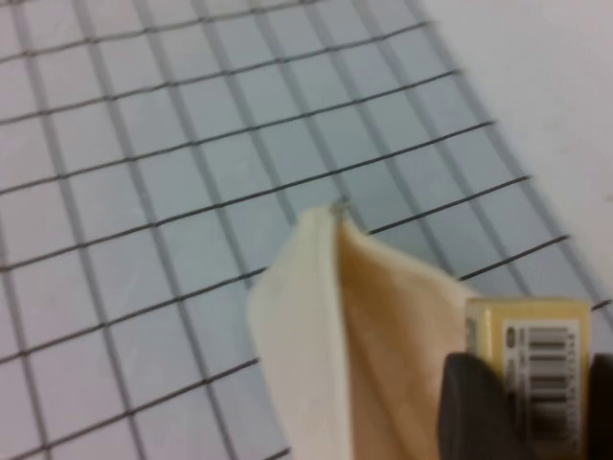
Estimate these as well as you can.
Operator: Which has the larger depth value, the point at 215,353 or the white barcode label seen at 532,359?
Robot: The point at 215,353, it's more distant.
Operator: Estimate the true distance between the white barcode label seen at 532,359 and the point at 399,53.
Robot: About 0.384m, straight-line.
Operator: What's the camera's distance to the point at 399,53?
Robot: About 0.454m.
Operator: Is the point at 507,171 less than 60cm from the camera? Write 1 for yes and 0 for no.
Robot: 1
